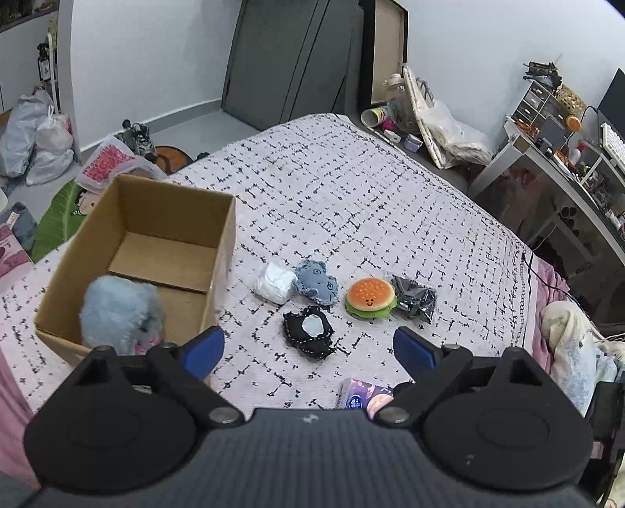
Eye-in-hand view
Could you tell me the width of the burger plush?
Approx. 5.9 cm
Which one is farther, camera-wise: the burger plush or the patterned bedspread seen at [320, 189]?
The patterned bedspread
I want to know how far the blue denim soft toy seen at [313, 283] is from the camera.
Approx. 34.2 cm
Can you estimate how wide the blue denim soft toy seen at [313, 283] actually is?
Approx. 5.7 cm
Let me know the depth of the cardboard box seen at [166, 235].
Approx. 33.1 cm
